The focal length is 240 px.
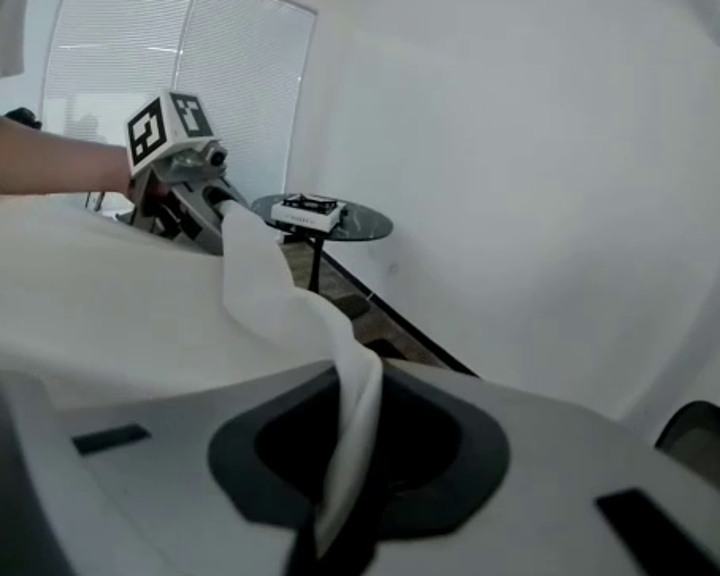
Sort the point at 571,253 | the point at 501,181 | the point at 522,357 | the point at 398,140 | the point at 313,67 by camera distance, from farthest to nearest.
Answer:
the point at 313,67, the point at 398,140, the point at 522,357, the point at 501,181, the point at 571,253

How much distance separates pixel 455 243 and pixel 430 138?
2.135 ft

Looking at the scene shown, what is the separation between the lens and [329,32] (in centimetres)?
147.0

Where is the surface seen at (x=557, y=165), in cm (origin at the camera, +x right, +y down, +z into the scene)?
(89.0, -50.1, 78.9)

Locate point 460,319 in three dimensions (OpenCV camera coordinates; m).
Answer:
(0.591, 0.200, 1.374)

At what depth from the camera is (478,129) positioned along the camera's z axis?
1.000m

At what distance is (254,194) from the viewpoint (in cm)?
208.5

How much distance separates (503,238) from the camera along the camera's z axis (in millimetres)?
1082

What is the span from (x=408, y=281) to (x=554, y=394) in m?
1.084

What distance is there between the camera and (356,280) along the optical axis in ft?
6.543

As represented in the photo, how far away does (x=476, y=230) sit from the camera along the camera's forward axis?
3.855ft

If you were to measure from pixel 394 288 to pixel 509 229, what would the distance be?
873mm

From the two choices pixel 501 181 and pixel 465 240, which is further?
pixel 465 240

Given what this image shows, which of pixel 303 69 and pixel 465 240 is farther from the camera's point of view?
pixel 303 69

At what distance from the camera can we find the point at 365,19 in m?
1.227

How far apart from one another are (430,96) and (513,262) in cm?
108.7

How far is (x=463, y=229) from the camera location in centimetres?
122.8

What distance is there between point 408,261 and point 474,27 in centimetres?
151.6

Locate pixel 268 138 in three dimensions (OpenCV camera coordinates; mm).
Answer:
(-870, -1361, 1867)

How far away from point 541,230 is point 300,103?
2235 mm

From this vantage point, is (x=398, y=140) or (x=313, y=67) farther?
(x=313, y=67)

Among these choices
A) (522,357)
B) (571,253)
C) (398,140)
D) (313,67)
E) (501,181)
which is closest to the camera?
(571,253)

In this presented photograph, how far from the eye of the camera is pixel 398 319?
1738mm
